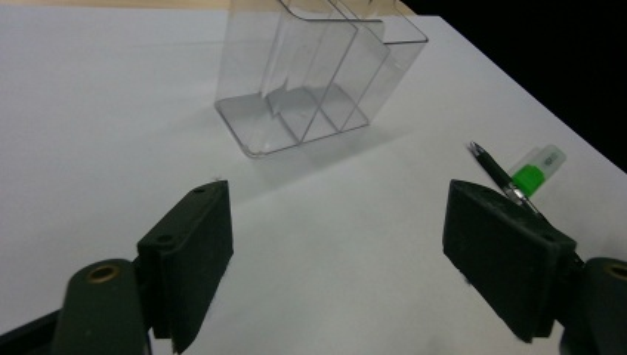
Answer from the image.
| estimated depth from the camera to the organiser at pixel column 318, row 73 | 18 centimeters. |
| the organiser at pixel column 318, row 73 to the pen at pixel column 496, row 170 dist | 22 centimeters. |
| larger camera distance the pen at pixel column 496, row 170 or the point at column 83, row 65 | The pen at pixel column 496, row 170. |
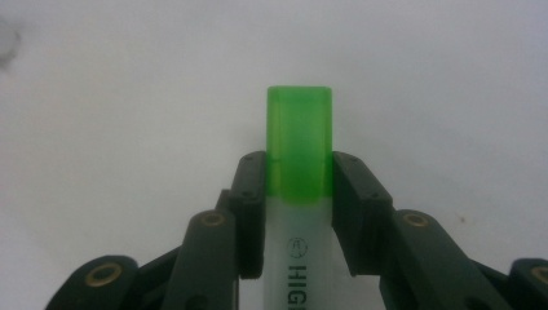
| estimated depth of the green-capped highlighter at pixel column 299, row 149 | 9 centimeters. |
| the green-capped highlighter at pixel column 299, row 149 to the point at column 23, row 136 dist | 17 centimeters. |
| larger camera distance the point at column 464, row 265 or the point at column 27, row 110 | The point at column 27, row 110. |
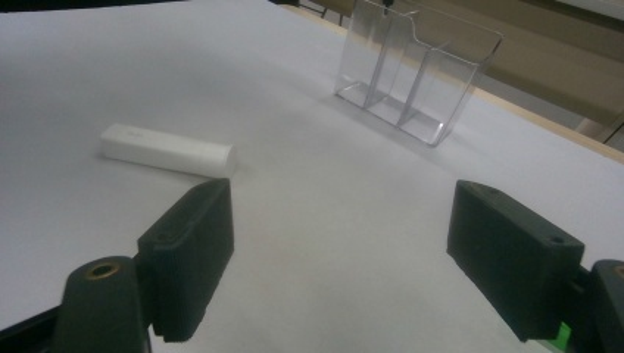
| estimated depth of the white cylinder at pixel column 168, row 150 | 22 centimeters. |
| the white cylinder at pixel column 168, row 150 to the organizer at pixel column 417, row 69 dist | 22 centimeters. |
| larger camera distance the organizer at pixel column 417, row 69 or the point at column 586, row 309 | The organizer at pixel column 417, row 69. |
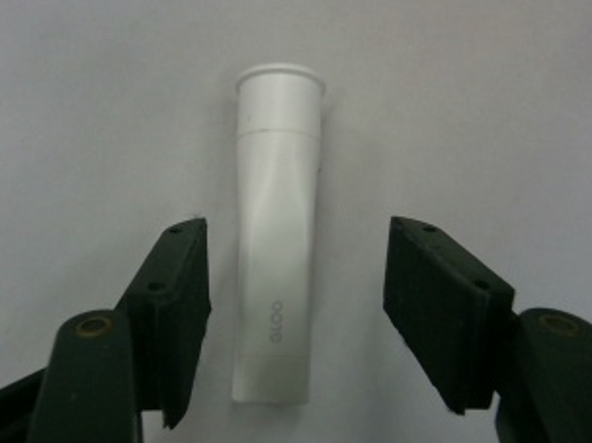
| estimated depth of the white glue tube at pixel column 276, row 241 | 11 centimeters. |
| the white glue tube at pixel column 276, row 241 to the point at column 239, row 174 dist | 2 centimeters. |
